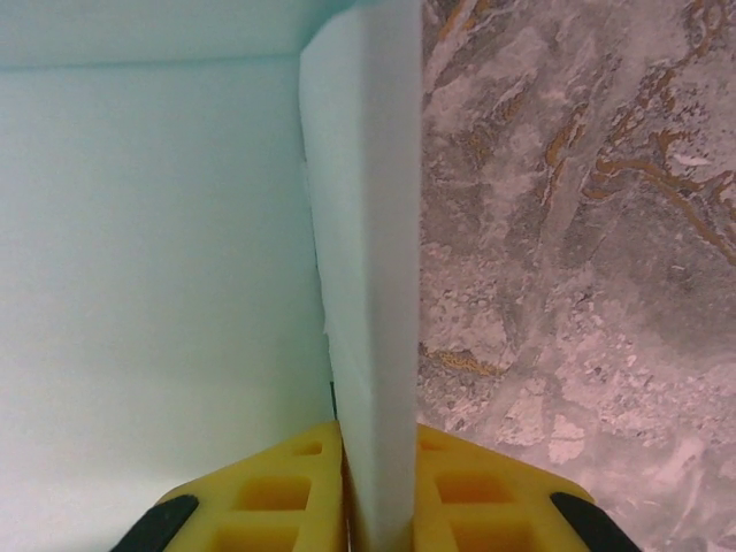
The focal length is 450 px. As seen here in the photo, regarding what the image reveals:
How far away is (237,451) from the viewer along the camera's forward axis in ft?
0.326

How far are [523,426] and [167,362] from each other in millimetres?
86

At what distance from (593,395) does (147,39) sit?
0.125 meters

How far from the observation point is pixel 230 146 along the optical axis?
0.077m

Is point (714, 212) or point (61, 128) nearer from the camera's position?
point (61, 128)

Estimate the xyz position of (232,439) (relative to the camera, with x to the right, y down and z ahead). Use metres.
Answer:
(-0.030, 0.036, 0.098)

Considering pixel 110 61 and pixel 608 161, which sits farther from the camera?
pixel 608 161

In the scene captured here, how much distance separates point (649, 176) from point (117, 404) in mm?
124

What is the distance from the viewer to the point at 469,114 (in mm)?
84

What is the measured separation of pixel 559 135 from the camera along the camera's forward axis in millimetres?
90

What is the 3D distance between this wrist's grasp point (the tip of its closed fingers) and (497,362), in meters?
0.035

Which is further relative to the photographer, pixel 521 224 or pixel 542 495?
pixel 521 224

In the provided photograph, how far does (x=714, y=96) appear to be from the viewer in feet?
0.317

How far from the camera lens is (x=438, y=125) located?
0.273 feet

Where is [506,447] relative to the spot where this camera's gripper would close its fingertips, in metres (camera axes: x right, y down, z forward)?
(0.034, 0.009, 0.022)

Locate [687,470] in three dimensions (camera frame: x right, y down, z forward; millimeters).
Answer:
(99, 61, 139)

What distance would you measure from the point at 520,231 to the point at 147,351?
0.080 metres

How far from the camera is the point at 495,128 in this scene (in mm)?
86

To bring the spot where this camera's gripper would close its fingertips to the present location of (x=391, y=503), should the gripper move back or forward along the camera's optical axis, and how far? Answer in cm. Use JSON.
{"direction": "back", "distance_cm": 3.1}

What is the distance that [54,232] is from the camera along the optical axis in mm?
77

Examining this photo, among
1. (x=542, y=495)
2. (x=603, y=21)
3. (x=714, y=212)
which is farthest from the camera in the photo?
(x=714, y=212)

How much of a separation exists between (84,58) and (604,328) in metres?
0.120

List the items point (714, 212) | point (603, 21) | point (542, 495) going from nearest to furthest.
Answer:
point (542, 495) < point (603, 21) < point (714, 212)

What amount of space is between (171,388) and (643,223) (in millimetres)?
110

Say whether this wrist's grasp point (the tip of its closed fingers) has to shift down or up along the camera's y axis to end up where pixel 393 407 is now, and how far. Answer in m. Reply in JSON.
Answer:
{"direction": "up", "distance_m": 0.018}

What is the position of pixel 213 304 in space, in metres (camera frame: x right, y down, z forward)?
(-0.030, 0.005, 0.087)

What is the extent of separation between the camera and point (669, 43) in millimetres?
90
